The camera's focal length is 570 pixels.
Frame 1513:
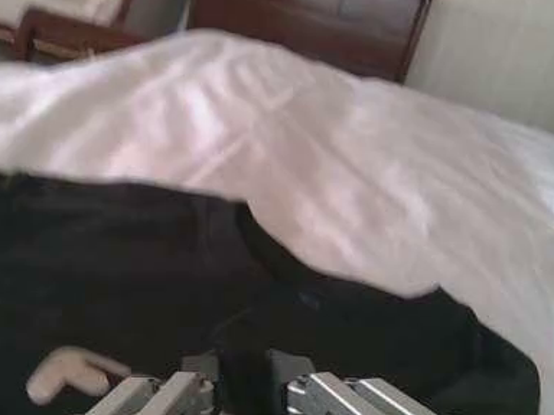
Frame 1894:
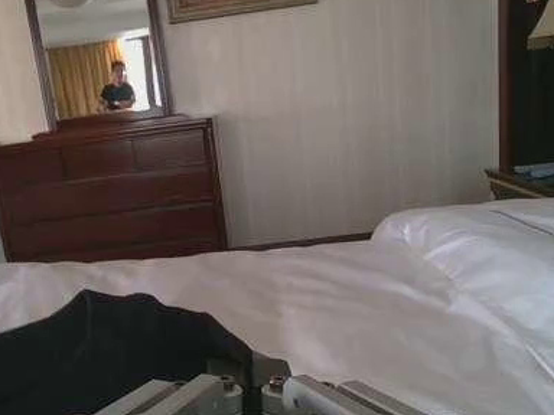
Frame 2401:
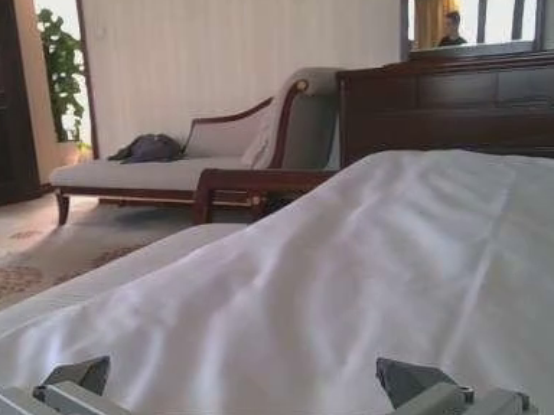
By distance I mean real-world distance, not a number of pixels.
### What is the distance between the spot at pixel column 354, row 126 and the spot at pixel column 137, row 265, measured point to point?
I'd say 207.2 cm.

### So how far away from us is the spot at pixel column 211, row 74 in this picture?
Maybe 387.8 cm.

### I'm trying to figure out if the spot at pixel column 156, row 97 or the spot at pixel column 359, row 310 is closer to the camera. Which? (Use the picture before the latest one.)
The spot at pixel column 359, row 310 is closest.

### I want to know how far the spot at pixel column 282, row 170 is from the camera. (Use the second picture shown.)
Looks like 330.7 cm.

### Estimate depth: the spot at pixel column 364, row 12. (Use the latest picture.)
Maybe 340.2 cm.

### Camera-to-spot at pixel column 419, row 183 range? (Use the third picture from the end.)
That's 68.2 cm.

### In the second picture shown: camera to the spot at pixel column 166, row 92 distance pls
The depth is 310.1 cm.

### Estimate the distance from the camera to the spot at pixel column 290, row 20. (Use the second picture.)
Roughly 315.6 cm.

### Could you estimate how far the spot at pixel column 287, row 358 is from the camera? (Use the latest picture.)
It's about 41.9 cm away.

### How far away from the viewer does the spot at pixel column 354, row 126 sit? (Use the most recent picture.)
About 306.7 cm.

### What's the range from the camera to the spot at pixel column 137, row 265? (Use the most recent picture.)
About 119.7 cm.

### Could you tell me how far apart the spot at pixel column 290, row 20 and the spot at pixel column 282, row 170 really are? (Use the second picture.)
Straight line: 82.1 cm.

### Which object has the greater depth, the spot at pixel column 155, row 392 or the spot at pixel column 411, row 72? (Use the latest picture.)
It would be the spot at pixel column 411, row 72.

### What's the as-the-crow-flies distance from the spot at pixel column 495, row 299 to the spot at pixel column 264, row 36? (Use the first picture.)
About 264.2 cm.

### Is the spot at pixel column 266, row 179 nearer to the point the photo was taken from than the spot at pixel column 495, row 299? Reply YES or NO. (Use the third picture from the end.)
NO

